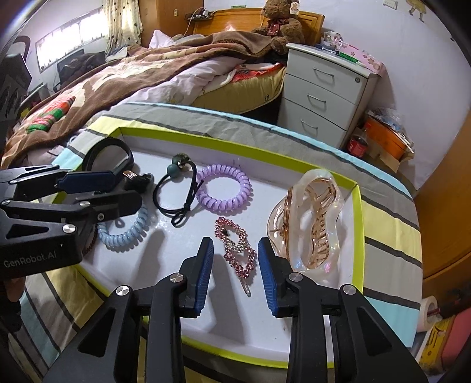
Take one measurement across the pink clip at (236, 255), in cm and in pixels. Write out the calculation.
Physical size ≈ 2.2 cm
Opposite edges: (226, 260), (252, 248)
Apparent size = √((252 - 226)² + (260 - 248)²) = 29 px
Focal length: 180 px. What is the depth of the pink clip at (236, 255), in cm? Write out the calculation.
Depth = focal length · physical size / apparent size = 180 · 2.2 / 29 = 13.7 cm
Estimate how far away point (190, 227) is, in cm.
14.5
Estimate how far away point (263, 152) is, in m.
0.15
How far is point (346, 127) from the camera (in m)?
0.66
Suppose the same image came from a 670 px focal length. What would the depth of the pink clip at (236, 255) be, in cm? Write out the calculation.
Depth = focal length · physical size / apparent size = 670 · 2.2 / 29 = 50.8 cm
